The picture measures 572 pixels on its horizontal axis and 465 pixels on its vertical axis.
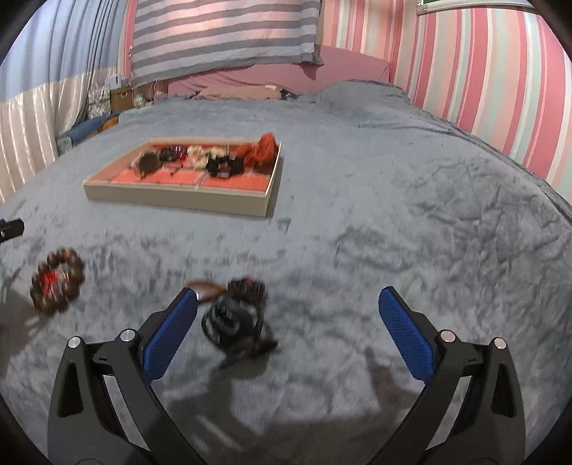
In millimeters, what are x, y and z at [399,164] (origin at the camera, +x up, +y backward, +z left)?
(136, -420, -245)

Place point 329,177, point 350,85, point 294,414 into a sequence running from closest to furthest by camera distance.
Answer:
point 294,414, point 329,177, point 350,85

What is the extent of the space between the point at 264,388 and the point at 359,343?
86mm

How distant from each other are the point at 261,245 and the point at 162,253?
0.110 meters

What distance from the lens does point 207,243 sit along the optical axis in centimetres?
23.4

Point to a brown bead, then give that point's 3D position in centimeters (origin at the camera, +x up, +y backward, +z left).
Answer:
(206,287), at (-5.3, -18.4, 7.1)

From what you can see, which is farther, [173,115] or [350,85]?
[350,85]

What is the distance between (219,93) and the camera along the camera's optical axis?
4.654 feet

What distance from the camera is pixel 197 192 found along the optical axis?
10.03 inches

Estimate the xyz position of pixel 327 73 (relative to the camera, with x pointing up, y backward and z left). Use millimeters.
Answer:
(1307, -1522, -356)

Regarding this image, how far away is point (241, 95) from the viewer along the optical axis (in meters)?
1.431

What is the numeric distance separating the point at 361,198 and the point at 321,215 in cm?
8.7

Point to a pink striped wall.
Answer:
(483, 79)

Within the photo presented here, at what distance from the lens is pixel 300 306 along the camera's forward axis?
18.5 centimetres

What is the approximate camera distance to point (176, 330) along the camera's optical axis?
8.2 centimetres

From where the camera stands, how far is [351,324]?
17.5 cm

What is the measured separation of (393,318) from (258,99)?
158.0cm

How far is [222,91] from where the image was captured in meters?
1.460
